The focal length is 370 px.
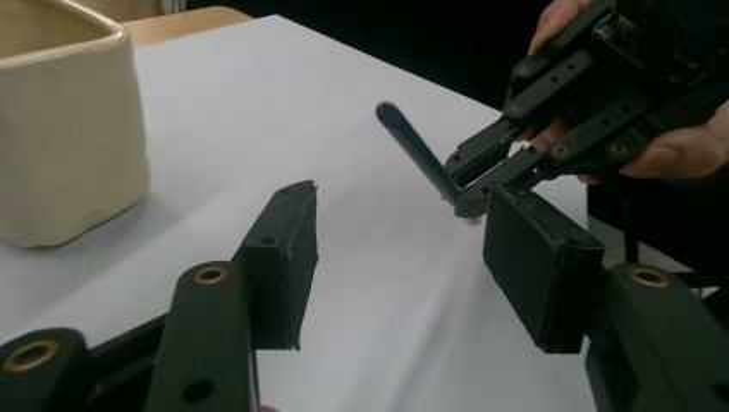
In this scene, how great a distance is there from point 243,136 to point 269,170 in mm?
51

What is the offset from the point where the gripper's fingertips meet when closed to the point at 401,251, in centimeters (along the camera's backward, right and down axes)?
(-16.6, 1.7, 3.2)

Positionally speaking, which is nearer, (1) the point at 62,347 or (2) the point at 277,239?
(1) the point at 62,347

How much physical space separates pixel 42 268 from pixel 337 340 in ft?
0.54

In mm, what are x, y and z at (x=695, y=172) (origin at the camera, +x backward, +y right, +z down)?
(-165, 147, -15)

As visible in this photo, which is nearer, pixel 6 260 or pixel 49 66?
pixel 49 66

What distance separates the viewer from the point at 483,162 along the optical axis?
0.17 metres

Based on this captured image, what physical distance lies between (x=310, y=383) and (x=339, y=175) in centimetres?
17.8

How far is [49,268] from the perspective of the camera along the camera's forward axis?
0.20 metres

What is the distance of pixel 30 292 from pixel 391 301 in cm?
19.6

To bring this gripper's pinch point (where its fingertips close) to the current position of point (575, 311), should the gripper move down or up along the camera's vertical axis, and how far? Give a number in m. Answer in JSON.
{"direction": "down", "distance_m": 0.019}

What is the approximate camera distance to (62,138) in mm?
173

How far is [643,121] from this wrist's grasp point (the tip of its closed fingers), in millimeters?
119

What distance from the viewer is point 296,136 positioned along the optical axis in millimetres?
351

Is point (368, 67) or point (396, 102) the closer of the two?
point (396, 102)

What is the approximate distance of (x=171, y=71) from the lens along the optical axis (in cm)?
38.0

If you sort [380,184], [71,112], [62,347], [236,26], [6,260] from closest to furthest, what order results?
1. [62,347]
2. [71,112]
3. [6,260]
4. [380,184]
5. [236,26]

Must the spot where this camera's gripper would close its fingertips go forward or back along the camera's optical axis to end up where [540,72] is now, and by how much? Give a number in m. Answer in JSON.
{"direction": "forward", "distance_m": 0.062}

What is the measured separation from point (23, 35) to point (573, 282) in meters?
0.28

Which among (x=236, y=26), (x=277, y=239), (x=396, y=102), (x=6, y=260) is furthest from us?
(x=236, y=26)

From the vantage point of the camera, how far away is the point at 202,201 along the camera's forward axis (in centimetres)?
26.3

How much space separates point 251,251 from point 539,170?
0.439 feet

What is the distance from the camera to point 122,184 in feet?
0.72

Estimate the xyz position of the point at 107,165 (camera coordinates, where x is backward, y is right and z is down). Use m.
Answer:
(-0.202, -0.140, -0.022)

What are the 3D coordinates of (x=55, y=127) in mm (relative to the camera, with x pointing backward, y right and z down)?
(-168, -140, -36)

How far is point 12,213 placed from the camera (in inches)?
7.12

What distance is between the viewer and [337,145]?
35.8cm
